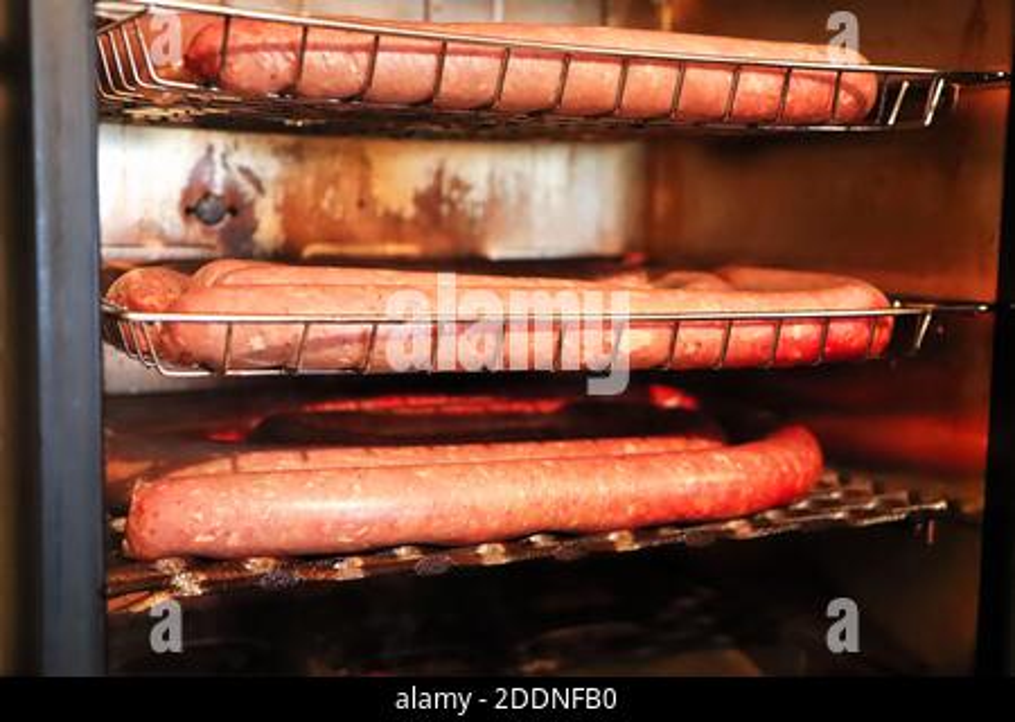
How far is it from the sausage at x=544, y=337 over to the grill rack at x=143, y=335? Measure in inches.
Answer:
I'd say 7.0 inches.
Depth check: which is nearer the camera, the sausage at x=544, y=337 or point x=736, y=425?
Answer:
Pretty sure it's the sausage at x=544, y=337.
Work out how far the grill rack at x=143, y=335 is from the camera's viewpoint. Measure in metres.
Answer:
About 0.702 metres from the camera.
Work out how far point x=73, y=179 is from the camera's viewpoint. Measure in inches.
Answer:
The depth is 24.8 inches.
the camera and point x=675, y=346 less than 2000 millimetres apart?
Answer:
yep
